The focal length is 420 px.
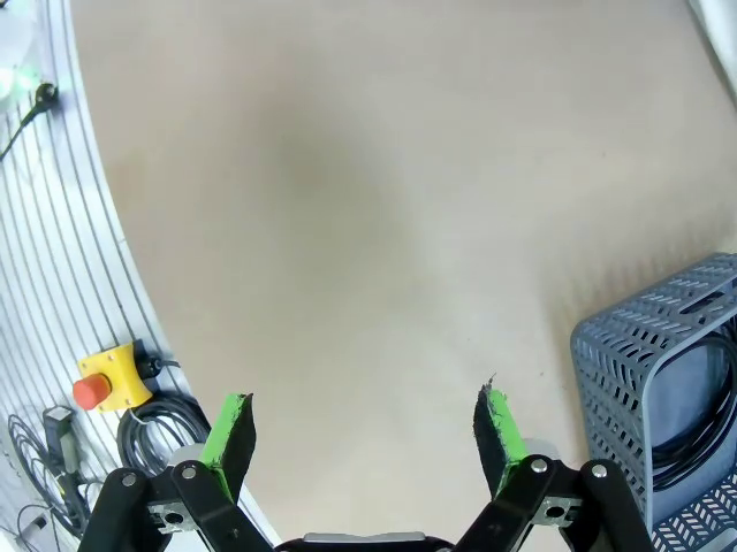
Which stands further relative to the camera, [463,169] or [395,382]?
[395,382]

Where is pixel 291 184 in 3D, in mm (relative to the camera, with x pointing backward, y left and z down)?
(-301, 56, -73)

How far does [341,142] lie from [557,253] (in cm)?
18.6

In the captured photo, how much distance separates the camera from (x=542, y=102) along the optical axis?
286 millimetres

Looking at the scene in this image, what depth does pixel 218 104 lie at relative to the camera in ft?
0.963

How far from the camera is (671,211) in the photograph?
29.3 cm

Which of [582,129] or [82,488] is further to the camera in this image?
[82,488]

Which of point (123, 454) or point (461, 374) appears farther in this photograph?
point (123, 454)

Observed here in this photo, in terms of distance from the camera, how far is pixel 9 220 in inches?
17.81

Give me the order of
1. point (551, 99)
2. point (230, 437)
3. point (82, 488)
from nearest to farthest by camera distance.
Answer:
point (230, 437), point (551, 99), point (82, 488)

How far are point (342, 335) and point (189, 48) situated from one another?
270 mm

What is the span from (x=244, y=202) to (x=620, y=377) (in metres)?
0.290

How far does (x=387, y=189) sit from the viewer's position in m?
0.299

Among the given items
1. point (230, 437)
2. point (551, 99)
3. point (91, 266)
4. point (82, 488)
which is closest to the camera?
point (230, 437)

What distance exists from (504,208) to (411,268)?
84 mm

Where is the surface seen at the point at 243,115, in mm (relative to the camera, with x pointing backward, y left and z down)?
(-294, 95, -129)

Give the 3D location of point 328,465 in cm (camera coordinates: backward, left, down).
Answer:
(-33.1, 3.3, 15.5)

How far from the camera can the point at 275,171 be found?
300 mm

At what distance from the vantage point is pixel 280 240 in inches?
12.08

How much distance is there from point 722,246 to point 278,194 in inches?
16.10

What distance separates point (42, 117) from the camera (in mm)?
432

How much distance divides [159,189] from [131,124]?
0.067 m

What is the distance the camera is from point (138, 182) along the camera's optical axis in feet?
0.998
